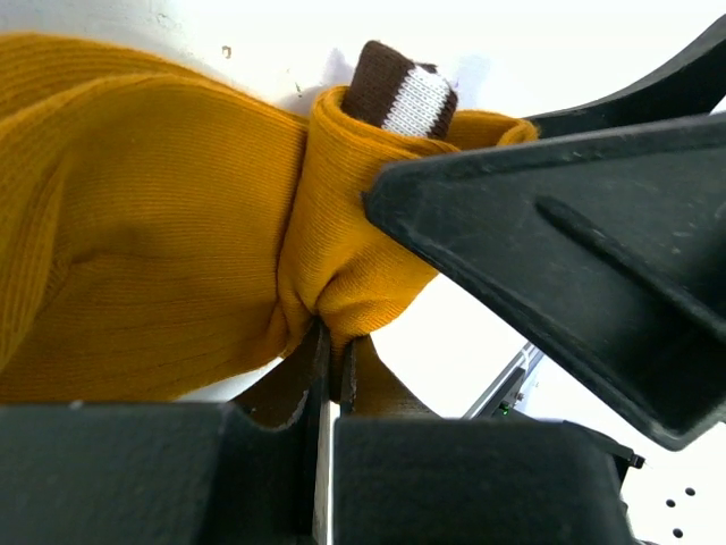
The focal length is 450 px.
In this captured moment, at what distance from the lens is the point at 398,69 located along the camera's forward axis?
11.3 cm

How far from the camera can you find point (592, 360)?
94mm

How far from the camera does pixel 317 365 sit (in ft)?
0.329

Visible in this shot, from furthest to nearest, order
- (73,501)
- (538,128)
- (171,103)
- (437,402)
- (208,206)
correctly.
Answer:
1. (437,402)
2. (538,128)
3. (208,206)
4. (171,103)
5. (73,501)

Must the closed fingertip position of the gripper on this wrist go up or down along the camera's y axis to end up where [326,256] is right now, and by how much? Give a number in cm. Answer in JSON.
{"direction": "up", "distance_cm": 2.3}

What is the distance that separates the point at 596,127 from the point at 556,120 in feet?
0.041

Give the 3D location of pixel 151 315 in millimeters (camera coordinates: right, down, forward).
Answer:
(-53, 10, 111)

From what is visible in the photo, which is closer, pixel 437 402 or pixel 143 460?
pixel 143 460

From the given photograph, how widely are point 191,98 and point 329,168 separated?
34 mm

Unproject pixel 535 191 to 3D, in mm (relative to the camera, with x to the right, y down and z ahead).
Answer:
(34, -17, 87)

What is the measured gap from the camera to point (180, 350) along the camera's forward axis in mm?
121

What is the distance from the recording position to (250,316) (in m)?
0.138

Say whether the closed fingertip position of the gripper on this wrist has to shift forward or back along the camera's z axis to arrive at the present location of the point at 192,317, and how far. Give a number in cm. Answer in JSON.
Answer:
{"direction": "back", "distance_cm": 2.8}

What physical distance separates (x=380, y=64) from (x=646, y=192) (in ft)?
0.230

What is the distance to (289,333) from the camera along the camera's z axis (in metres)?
0.147

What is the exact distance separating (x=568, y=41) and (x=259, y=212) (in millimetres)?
281

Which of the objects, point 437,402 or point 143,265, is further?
point 437,402

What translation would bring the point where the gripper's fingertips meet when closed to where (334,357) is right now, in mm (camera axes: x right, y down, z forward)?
(-1, 2, -43)

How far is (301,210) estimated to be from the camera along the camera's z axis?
0.398ft

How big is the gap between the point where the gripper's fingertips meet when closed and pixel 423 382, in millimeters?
169

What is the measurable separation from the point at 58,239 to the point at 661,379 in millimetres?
125

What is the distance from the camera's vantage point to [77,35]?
0.080 m

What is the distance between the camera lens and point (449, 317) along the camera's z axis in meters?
0.298

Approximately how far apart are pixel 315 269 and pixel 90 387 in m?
0.062

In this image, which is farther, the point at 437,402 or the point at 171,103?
the point at 437,402

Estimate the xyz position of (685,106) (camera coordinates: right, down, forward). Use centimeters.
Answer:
(9.8, -5.1, 13.2)

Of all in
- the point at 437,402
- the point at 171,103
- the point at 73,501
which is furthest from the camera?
the point at 437,402
